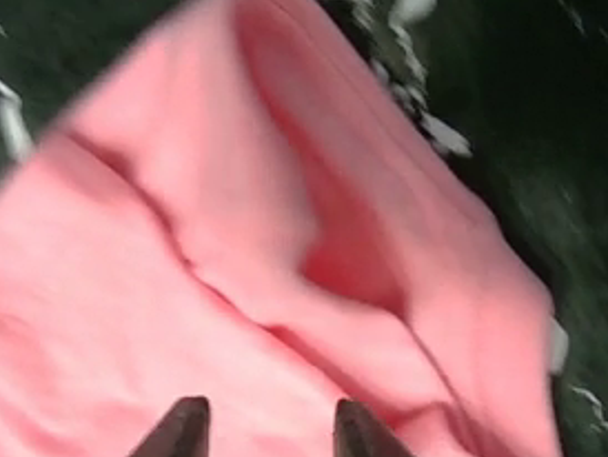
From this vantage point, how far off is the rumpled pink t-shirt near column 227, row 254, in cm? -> 18.3 centimetres
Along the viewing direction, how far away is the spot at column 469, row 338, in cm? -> 18.3 centimetres
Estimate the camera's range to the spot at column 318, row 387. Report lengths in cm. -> 19.5 centimetres
